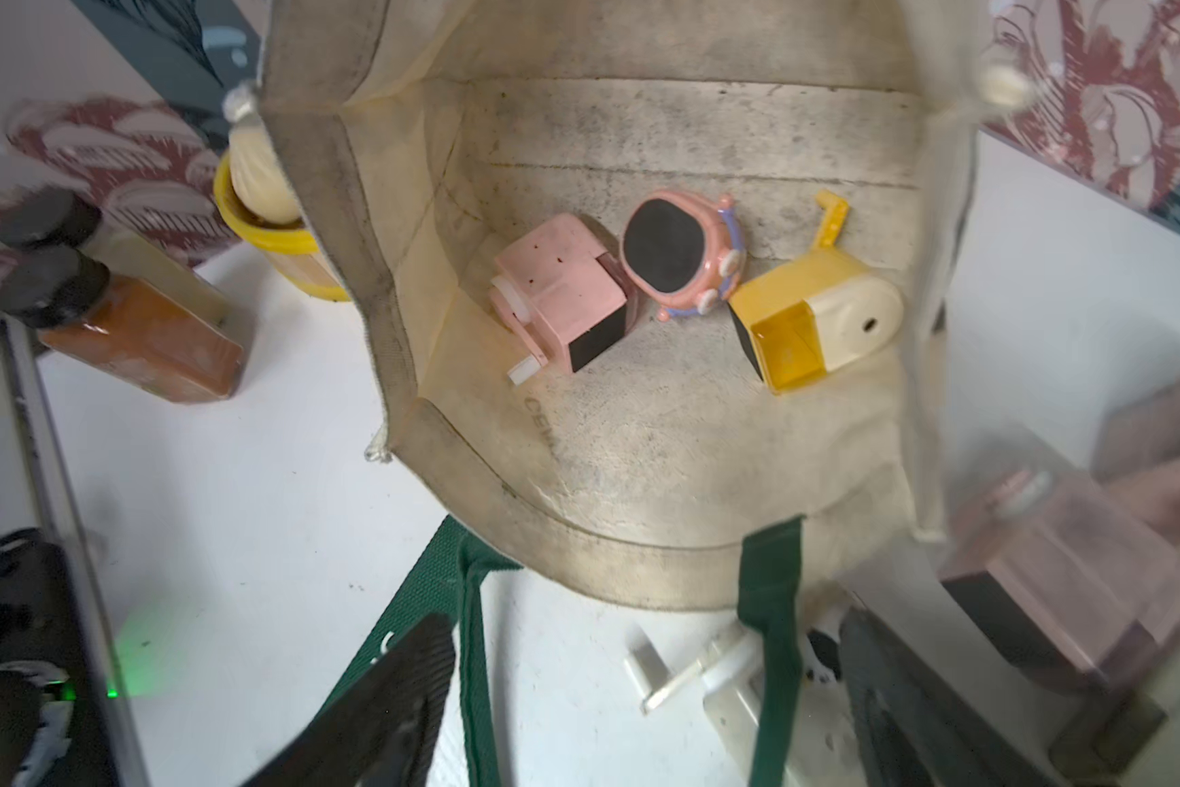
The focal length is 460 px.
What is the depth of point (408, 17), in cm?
14.6
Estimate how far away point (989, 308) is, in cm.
33.0
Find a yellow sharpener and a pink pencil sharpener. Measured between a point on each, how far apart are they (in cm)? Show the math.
Yellow sharpener: at (818, 312), depth ≈ 25.4 cm
Pink pencil sharpener: at (564, 298), depth ≈ 27.6 cm
Difference across the image ≈ 14.5 cm
Depth difference = 27.6 - 25.4 = 2.2 cm
Straight-line distance = √(difference across the image² + depth difference²) = √(14.5² + 2.2²) = 14.7 cm
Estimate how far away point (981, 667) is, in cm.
23.6
